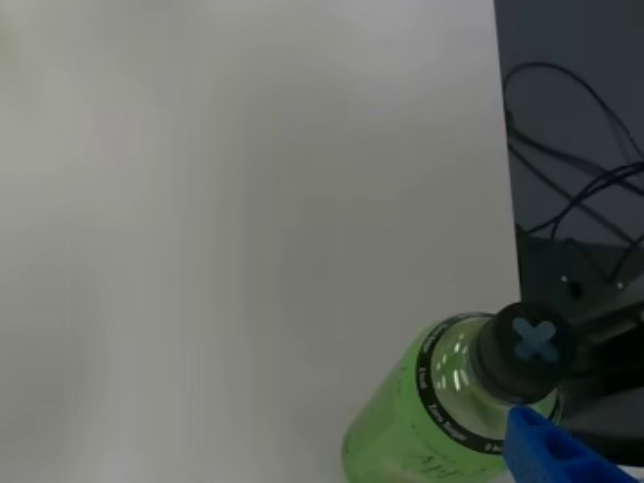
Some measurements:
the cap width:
3.5 cm
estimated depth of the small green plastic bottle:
26.4 cm
